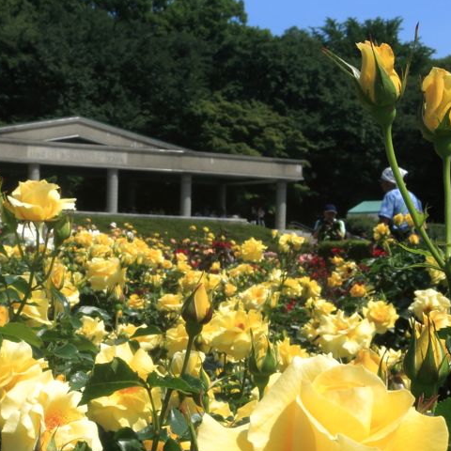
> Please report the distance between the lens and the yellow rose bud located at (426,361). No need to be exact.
~63 cm
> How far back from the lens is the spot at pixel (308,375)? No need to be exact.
~54 cm
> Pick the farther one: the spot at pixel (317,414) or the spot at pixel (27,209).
the spot at pixel (27,209)
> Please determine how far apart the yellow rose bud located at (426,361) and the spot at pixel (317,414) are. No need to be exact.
~13 cm
